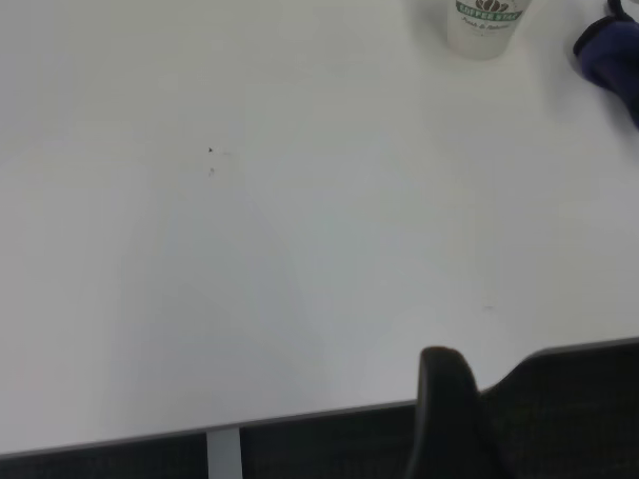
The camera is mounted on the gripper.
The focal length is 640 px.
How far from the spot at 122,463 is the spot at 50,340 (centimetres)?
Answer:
94.4cm
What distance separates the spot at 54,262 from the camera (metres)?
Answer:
0.517m
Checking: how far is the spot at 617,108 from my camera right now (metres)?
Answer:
0.578m
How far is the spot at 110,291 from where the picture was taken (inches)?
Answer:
19.9in
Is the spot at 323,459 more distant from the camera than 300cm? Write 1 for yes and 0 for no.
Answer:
0
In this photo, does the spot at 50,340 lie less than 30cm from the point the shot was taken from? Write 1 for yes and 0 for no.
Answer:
0
